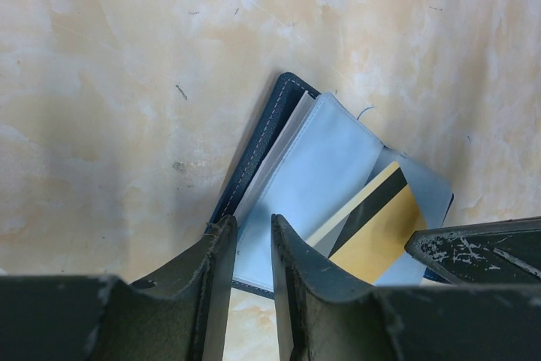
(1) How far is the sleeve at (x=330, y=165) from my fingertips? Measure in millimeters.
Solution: 47 mm
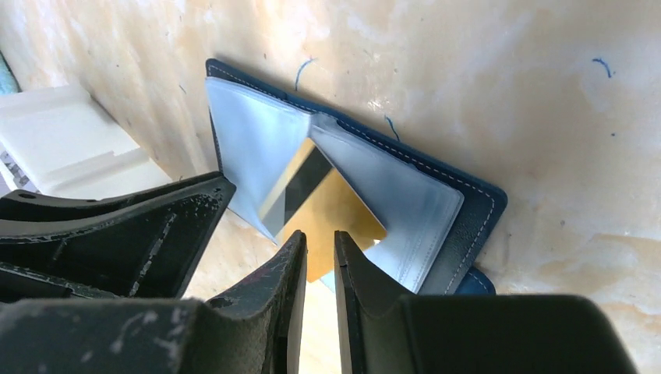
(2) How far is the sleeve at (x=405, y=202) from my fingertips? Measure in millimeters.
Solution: 39 mm
